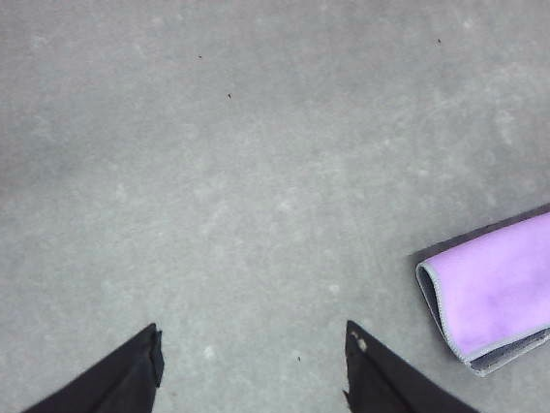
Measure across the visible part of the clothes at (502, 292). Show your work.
Actual size: about 12.3 cm
Endpoints: (478, 236), (527, 351)
Size in pixels = sqrt((527 - 478)^2 + (351 - 236)^2) = 125 px
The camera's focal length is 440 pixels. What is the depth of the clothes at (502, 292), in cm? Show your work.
Distance = focal length * actual size / size in pixels = 440 * 12.3 / 125 = 43.3 cm
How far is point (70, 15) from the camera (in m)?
0.387
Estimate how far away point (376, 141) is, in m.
0.428
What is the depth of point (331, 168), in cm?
41.6
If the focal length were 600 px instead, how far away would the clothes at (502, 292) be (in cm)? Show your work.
Distance = focal length * actual size / size in pixels = 600 * 12.3 / 125 = 59.0 cm
